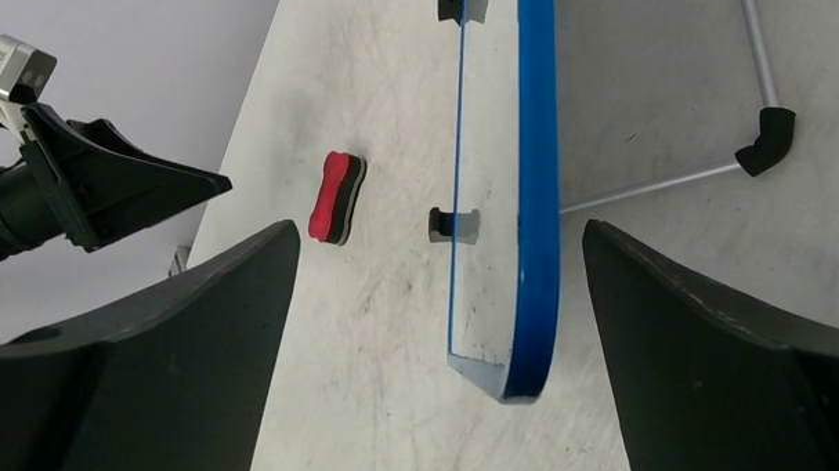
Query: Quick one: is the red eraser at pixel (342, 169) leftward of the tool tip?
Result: Yes.
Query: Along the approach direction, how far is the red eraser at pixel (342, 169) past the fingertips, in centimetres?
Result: Approximately 19 cm.
